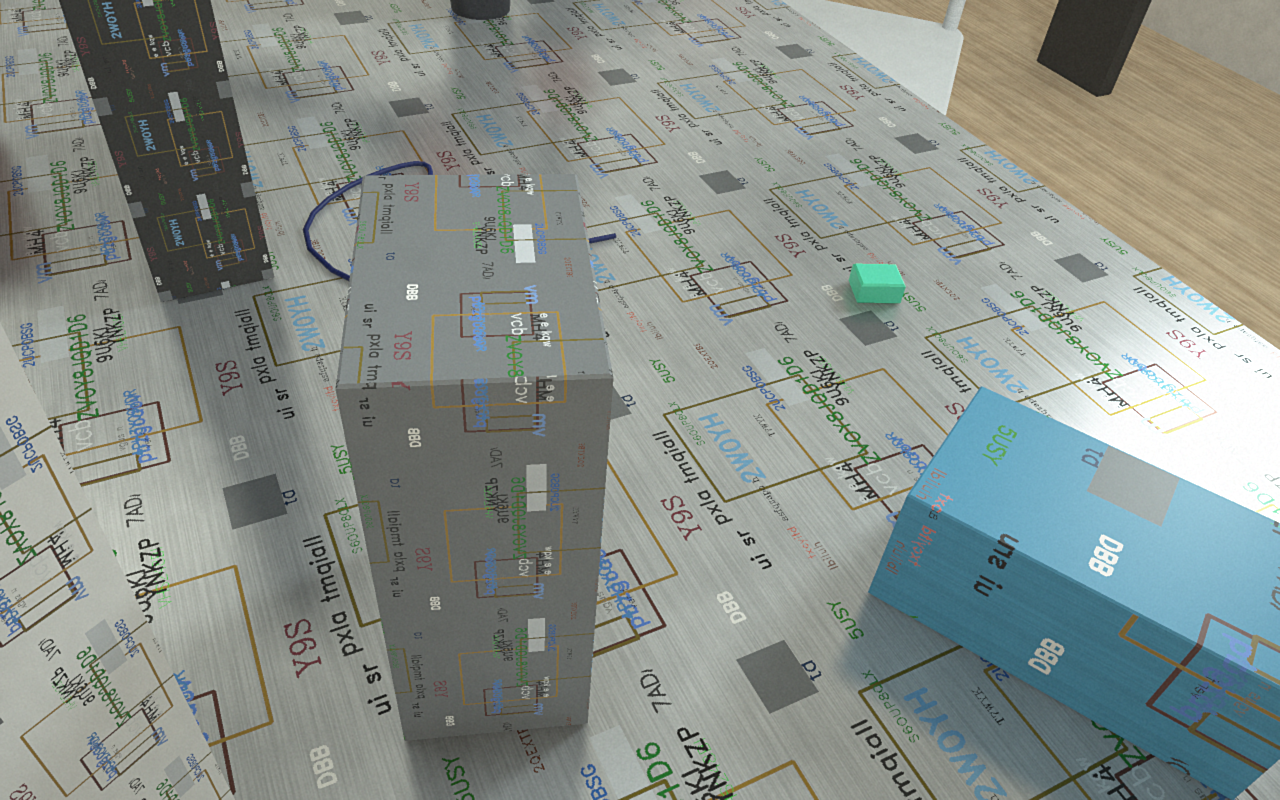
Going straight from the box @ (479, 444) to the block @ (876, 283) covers 33.6 centimeters.
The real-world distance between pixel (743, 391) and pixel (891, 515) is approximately 9.4 centimeters.
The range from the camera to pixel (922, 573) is 35.5 centimeters.
